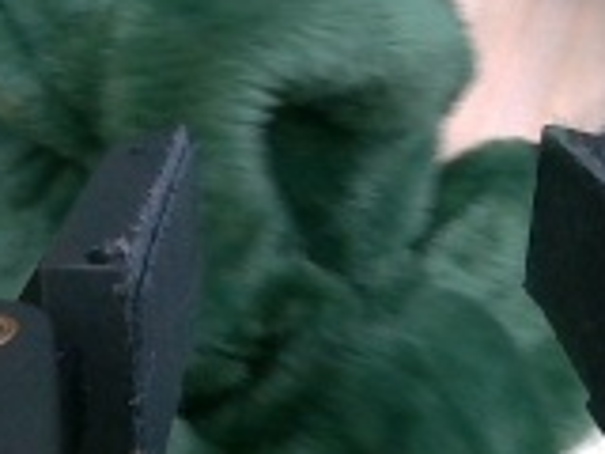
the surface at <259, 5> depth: 13 centimetres
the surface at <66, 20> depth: 14 centimetres
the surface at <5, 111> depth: 14 centimetres
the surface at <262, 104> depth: 13 centimetres
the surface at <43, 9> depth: 14 centimetres
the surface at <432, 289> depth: 16 centimetres
